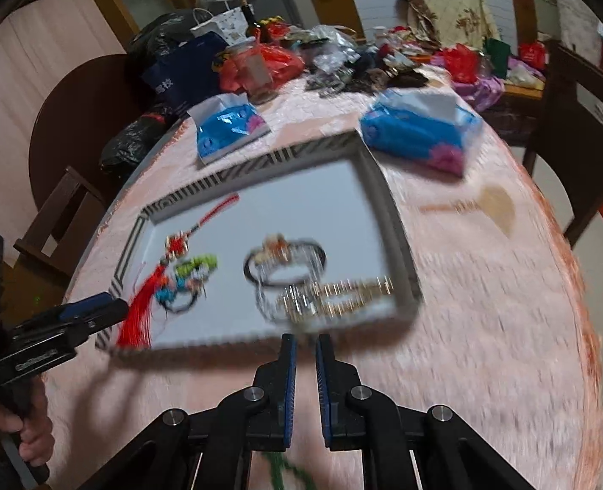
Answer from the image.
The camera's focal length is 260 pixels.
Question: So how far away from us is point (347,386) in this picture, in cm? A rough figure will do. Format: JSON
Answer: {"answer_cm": 8}

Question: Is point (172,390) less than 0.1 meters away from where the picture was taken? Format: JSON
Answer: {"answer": false}

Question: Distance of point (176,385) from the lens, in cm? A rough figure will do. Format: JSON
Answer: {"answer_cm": 20}

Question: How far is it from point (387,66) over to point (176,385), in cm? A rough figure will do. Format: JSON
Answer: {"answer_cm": 61}

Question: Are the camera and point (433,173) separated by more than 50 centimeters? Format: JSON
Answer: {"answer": false}

